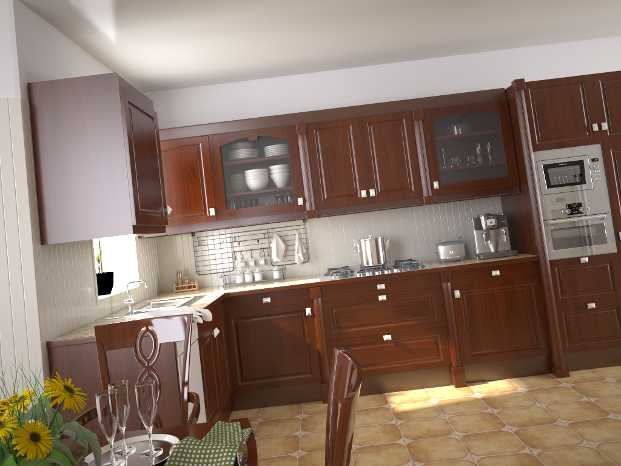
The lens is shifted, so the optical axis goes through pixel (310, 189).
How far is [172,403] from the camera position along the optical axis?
2.44 metres

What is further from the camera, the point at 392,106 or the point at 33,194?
the point at 392,106

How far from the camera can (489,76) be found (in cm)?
438

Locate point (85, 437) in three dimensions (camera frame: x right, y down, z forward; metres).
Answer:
(-0.41, 0.45, 0.97)

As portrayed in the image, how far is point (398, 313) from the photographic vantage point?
12.1 ft

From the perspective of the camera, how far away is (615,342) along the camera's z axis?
12.0ft

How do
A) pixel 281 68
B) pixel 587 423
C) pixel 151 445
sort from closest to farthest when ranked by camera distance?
1. pixel 151 445
2. pixel 587 423
3. pixel 281 68

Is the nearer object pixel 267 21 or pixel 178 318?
pixel 178 318

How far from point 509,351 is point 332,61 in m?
2.46

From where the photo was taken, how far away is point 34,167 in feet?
8.35

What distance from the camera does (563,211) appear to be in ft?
12.2

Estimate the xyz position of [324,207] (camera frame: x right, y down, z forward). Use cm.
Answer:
(10, 13, 386)

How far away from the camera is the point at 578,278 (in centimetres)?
369

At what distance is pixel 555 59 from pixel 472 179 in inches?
54.8

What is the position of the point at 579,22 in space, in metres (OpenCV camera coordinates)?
(1.98, -1.23, 3.94)

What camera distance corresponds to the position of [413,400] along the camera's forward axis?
3475 millimetres

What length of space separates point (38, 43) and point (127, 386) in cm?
220

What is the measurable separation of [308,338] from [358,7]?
85.8 inches

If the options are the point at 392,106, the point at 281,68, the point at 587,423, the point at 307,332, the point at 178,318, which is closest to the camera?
the point at 178,318

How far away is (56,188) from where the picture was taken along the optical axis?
2.54m

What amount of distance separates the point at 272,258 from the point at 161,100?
1581mm

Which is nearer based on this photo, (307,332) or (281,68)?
(307,332)

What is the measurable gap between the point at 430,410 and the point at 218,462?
2565 mm
